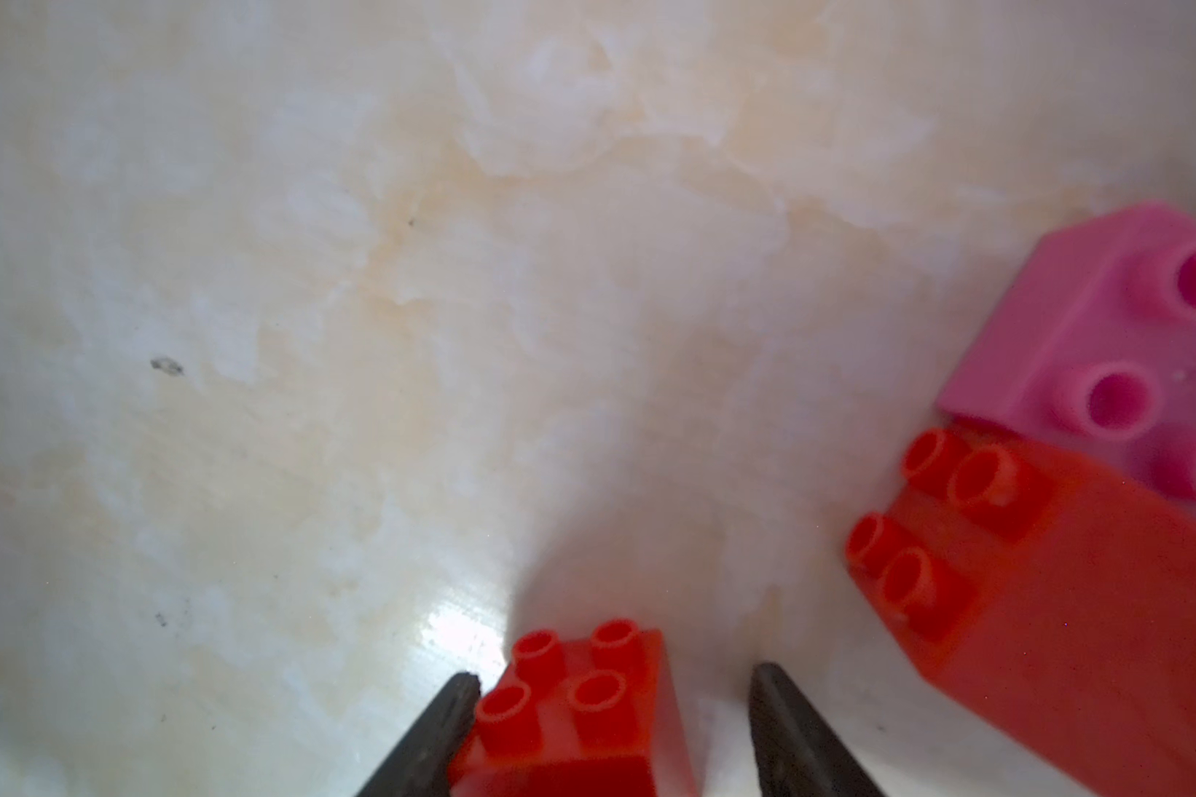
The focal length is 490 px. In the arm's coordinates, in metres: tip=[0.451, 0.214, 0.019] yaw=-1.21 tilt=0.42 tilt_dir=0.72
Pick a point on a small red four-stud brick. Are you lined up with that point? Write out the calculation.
Small red four-stud brick: pixel (578, 749)
Spot straight below the gripper: (618, 698)
Gap right in the picture ≈ -0.002 m
Gap up in the picture ≈ 0.009 m (measured in the arm's xy plane; from this camera angle, the point appears below the landing spot)
Picture right, in the arm's axes = (cos(yaw), sin(yaw)) = (cos(-1.21), sin(-1.21)) = (0.353, -0.936)
Picture up, in the arm's axes = (-sin(yaw), cos(yaw)) = (0.936, 0.353)
Move = gap right × picture right + gap up × picture up = -0.002 × (0.353, -0.936) + 0.009 × (0.936, 0.353) = (0.008, 0.005) m
New position = tip + move = (0.451, 0.214) + (0.008, 0.005) = (0.459, 0.219) m
Length of the move = √(0.008² + 0.005²) = 0.009 m
Lined up (within 0.02 m)? 0.009 < 0.02, so yes
